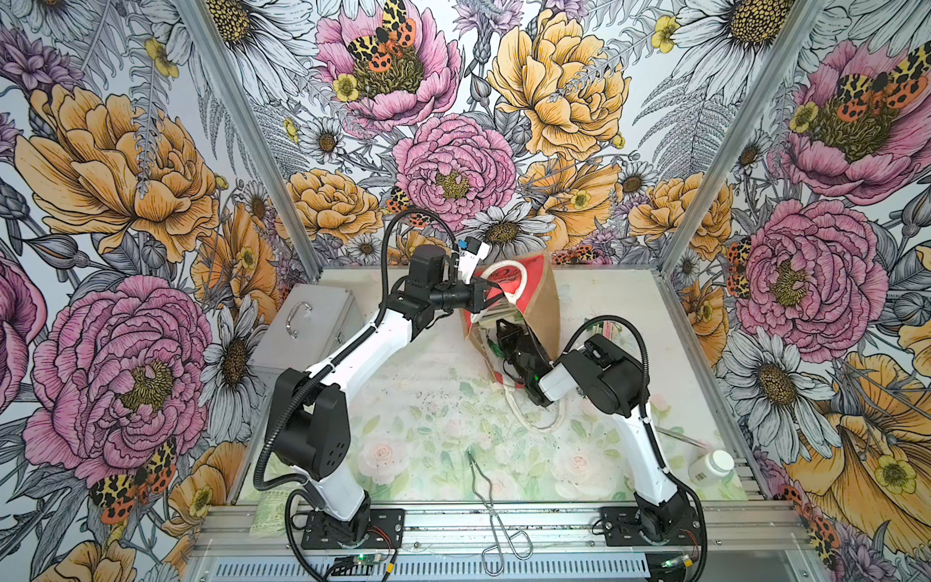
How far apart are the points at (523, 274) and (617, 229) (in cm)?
53.1
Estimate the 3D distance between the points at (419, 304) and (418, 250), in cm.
10.1
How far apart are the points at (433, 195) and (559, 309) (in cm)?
48.4
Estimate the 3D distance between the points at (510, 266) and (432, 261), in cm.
24.1
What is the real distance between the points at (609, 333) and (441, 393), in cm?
49.5
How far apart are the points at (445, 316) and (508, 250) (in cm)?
53.4
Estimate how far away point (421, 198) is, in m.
1.07
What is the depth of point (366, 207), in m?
1.10
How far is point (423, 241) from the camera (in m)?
1.20
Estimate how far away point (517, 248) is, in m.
1.22
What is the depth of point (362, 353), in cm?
53.2
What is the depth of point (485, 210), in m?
1.10
